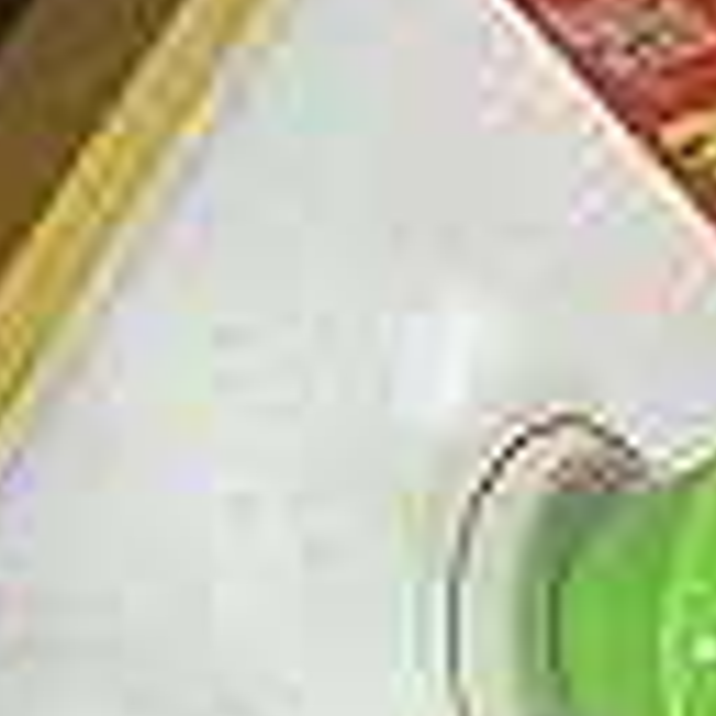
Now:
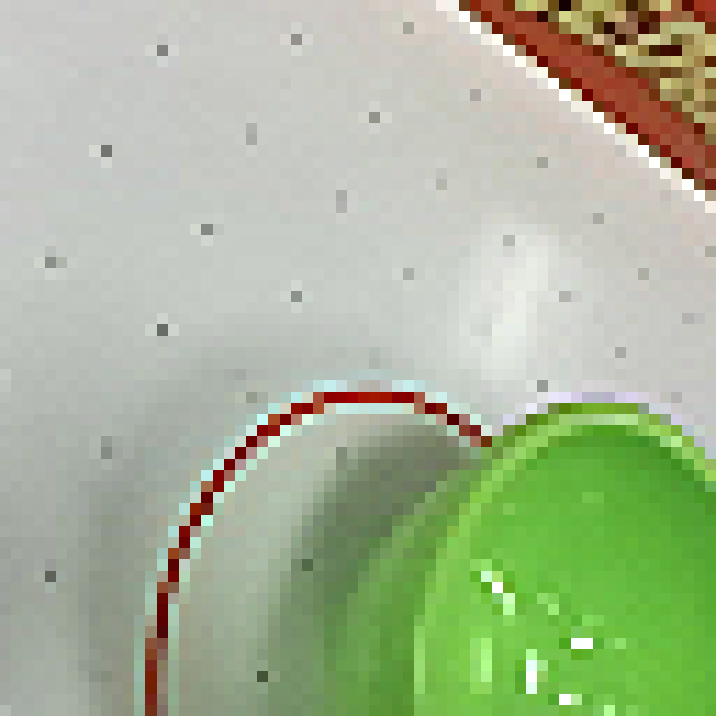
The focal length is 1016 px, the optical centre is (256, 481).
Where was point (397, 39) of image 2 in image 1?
[614, 173]
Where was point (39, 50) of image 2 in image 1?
[427, 167]
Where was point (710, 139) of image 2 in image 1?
out of view
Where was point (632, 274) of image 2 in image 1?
out of view
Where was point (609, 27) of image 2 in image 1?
out of view
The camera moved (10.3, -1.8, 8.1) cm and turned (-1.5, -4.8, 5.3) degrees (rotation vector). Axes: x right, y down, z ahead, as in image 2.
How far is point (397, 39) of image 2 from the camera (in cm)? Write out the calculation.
Same point in image 1: (614, 173)
Lens distortion: small
Corrected for the turn = (614, 173) rotated by (1.5, 4.8, -5.3) degrees = (683, 96)
Disparity in x = 683 - 397 = 286 px
Pixels from centre = 683 - 256 = 427 px
Depth = (focal length * move right - pixels from centre * move ahead) / disparity = (1016 * 10.3 - 427 * 8.1) / 286 = (10464.8 - 3458.7) / 286 = 7006.1 / 286 = 24.5 cm
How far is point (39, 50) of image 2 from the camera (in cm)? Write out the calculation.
Same point in image 1: (427, 167)
Lens distortion: small
Corrected for the turn = (427, 167) rotated by (1.5, 4.8, -5.3) degrees = (486, 113)
Disparity in x = 486 - 39 = 447 px
Pixels from centre = 486 - 256 = 230 px
Depth = (focal length * move right - pixels from centre * move ahead) / disparity = (1016 * 10.3 - 230 * 8.1) / 447 = (10464.8 - 1863) / 447 = 8601.8 / 447 = 19.2 cm
